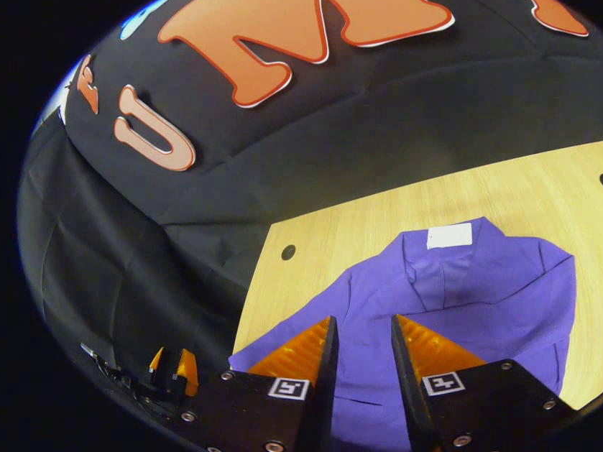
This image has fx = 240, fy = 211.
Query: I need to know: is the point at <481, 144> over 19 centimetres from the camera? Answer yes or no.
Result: Yes.
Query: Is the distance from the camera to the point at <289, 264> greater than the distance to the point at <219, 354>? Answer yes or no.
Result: No.
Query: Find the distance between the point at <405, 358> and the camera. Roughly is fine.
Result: 8 centimetres.
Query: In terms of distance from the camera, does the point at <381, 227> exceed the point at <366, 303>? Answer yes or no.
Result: Yes.
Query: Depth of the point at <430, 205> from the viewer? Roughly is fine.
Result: 46 centimetres.
